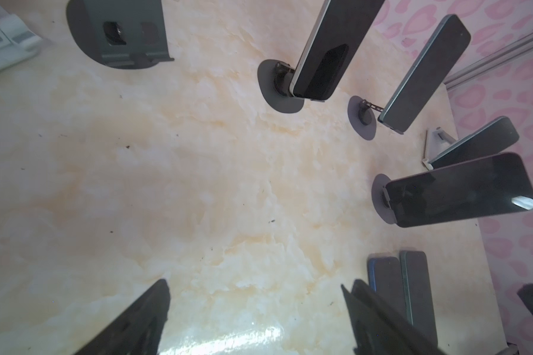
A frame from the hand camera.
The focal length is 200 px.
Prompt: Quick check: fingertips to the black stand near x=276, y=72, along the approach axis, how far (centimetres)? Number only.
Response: 27.4

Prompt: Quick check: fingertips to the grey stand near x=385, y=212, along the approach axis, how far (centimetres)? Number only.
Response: 22.9

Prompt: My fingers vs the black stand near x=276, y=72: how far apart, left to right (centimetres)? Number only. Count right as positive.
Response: +3.2

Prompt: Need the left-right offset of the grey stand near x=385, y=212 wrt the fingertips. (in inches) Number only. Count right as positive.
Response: +9.2

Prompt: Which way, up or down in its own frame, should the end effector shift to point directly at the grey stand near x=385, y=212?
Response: down

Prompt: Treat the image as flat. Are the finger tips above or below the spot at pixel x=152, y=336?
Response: above

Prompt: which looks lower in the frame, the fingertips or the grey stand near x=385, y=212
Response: the fingertips

